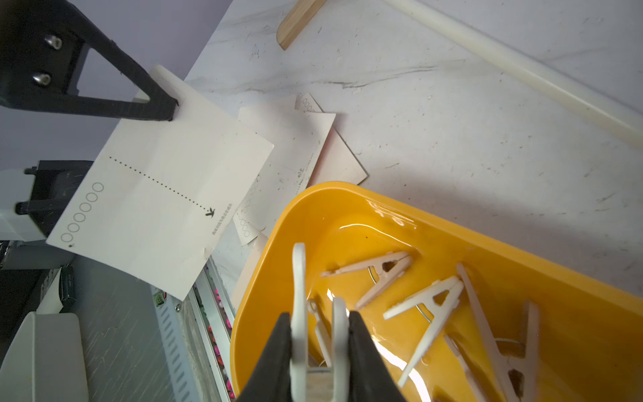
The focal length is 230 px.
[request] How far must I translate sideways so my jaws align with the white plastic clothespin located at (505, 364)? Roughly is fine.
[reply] Right 11 cm
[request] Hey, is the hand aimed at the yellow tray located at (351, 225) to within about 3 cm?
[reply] Nope
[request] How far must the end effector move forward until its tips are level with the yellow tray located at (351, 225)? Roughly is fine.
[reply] 11 cm
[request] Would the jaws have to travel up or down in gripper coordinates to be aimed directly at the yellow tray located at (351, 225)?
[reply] Down
